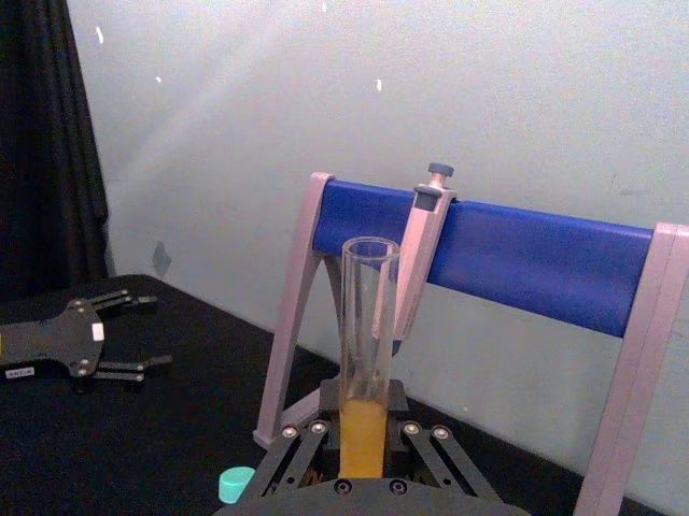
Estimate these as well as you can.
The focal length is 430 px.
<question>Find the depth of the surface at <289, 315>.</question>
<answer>15.8 inches.</answer>
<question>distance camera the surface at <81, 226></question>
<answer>34.8 inches.</answer>
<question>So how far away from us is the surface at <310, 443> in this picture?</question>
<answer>4.8 inches.</answer>
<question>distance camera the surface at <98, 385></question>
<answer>13.5 inches.</answer>
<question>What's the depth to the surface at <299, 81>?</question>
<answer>20.6 inches.</answer>
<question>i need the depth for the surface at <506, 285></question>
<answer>11.6 inches.</answer>
